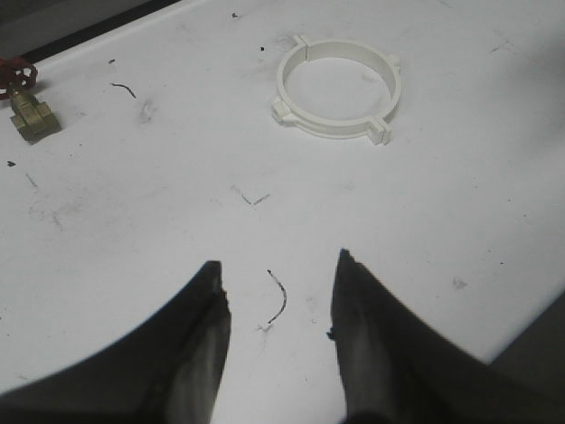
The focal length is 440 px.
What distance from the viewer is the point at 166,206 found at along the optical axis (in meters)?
0.39

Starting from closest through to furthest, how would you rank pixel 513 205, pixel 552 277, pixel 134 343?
pixel 134 343, pixel 552 277, pixel 513 205

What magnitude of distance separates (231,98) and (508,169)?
27.1 centimetres

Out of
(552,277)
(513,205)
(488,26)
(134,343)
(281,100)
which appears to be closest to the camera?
(134,343)

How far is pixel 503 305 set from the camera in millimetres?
343

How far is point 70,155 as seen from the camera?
0.41m

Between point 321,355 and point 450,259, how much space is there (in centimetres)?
13.0

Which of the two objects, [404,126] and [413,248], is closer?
[413,248]

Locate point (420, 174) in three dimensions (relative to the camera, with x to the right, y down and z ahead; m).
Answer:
(0.126, -0.035, 0.401)

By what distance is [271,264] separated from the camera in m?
0.36

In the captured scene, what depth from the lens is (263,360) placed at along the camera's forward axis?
325 mm

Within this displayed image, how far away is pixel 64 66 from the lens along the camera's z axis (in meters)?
0.47

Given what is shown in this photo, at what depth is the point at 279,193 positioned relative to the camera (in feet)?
1.28

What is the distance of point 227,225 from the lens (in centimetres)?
37.7

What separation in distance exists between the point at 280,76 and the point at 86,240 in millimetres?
233

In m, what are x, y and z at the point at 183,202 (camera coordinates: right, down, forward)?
(-0.086, -0.008, 0.388)

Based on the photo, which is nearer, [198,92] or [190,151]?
[190,151]

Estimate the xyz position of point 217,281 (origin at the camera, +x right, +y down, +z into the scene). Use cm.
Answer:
(-1.6, 1.7, 11.2)

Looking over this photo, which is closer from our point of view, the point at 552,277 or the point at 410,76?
the point at 552,277

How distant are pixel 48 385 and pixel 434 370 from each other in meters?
0.06

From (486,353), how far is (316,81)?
0.29 m

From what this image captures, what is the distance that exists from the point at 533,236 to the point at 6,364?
41.7 centimetres

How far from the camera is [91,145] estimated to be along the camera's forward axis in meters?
0.42
